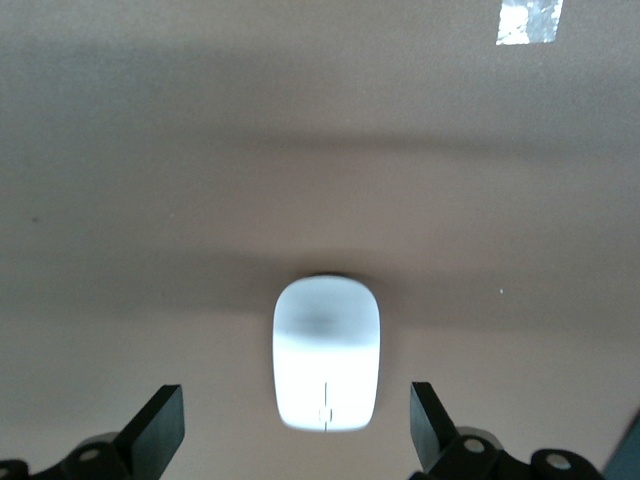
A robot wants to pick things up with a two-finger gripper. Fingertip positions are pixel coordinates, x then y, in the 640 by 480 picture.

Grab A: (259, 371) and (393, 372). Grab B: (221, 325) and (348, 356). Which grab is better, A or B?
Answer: A

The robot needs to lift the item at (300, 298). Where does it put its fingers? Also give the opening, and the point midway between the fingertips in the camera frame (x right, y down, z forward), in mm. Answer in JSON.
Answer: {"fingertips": [[258, 352], [394, 356]], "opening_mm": 81, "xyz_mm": [2, 66, 230]}

